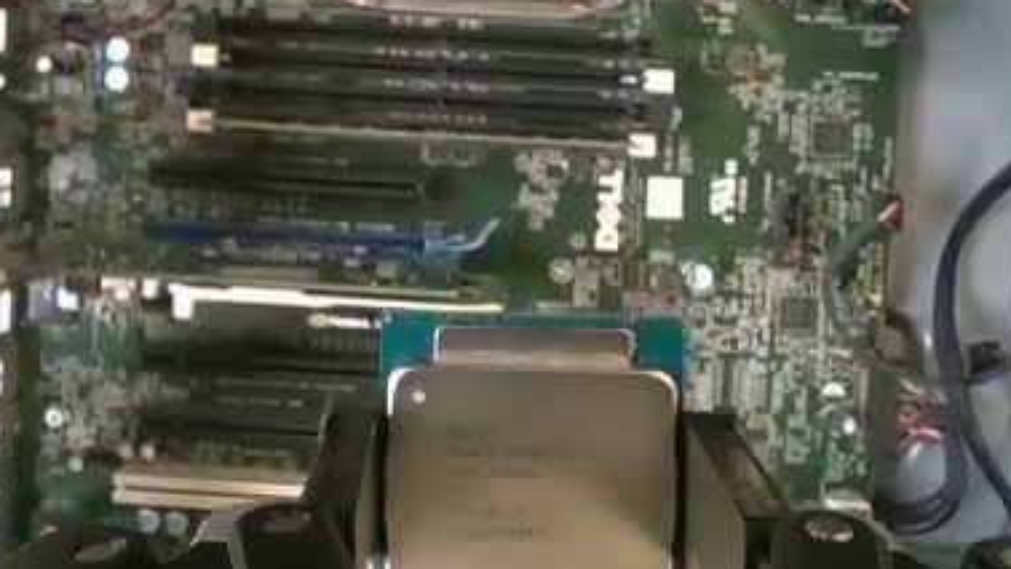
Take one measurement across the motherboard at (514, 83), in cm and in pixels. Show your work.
Real size ~ 29.1 cm
Endpoints: (12, 64), (894, 99)
Apparent size = sqrt((894 - 12)**2 + (99 - 64)**2) = 883 px
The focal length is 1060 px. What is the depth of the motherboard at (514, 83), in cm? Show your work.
Depth = focal length * real size / apparent size = 1060 * 29.1 / 883 = 34.9 cm
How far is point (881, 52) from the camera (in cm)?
34.9
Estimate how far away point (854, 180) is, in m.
0.350
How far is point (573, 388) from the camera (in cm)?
15.6
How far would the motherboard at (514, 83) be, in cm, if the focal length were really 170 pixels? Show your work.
Depth = focal length * real size / apparent size = 170 * 29.1 / 883 = 5.6 cm
